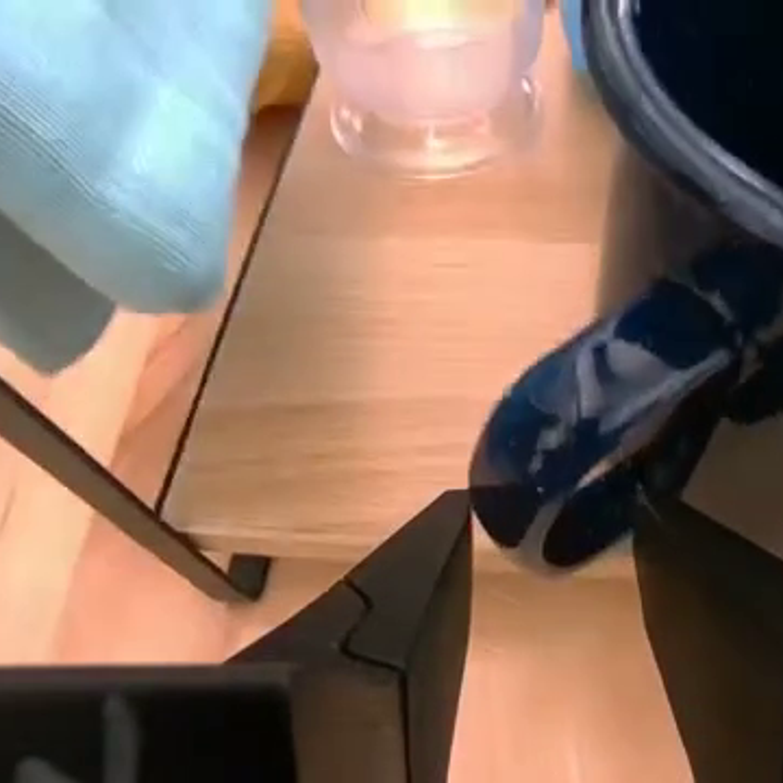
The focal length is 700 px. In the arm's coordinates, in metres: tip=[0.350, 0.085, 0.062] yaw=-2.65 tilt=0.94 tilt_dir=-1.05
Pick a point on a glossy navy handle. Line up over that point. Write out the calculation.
Glossy navy handle: at (594, 425)
Going straight down, the gripper lands at: (564, 516)
Gap right in the image ≈ 0.004 m
Gap up in the image ≈ 0.005 m
Image right, in the arm's axes = (cos(yaw), sin(yaw)) = (cos(-2.65), sin(-2.65)) = (-0.882, -0.472)
Image up, in the arm's axes = (-sin(yaw), cos(yaw)) = (0.472, -0.882)
Move = gap right × image right + gap up × image up = 0.004 × (-0.882, -0.472) + 0.005 × (0.472, -0.882) = (-0.001, -0.006) m
Target = tip + move = (0.350, 0.085) + (-0.001, -0.006) = (0.349, 0.079) m
Length of the move = √((-0.001)² + (-0.006)²) = 0.006 m
Lined up to begin with (within 0.02 m)? 0.006 < 0.02, so yes
